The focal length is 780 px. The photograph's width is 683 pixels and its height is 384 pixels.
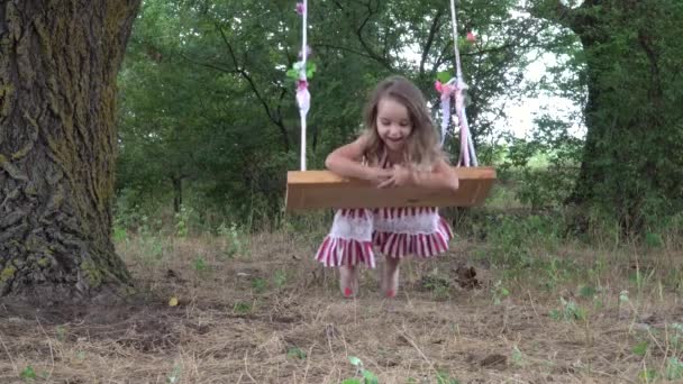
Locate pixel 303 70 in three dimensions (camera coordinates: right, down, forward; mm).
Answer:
(-183, -592, 3775)

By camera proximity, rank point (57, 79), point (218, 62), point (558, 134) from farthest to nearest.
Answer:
point (218, 62), point (558, 134), point (57, 79)

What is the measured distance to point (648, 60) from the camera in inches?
267

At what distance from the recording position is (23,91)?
130 inches

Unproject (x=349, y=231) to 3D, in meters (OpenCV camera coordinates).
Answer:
(0.05, 0.22, 4.32)

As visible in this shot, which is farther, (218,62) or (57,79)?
(218,62)

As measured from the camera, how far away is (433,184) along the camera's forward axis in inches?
142

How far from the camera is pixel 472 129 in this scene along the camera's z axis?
25.7 feet

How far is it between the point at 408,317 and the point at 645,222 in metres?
4.21

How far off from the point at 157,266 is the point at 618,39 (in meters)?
4.35

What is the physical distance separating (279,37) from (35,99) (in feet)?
20.2

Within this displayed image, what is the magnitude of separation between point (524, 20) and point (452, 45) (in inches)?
28.7

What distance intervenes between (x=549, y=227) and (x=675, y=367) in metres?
4.95

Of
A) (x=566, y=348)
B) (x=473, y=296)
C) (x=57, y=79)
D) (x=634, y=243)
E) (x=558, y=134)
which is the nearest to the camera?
(x=566, y=348)

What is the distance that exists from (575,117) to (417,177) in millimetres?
4326

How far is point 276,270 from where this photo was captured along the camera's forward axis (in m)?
5.18

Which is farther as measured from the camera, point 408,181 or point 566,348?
point 408,181

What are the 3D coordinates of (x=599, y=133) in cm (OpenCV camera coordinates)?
(238, -54, 716)

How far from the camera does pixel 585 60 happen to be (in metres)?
7.01

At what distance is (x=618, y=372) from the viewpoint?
98.6 inches

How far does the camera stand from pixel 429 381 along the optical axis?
7.73ft

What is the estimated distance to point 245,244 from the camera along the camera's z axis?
6.56m

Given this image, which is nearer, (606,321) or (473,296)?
(606,321)
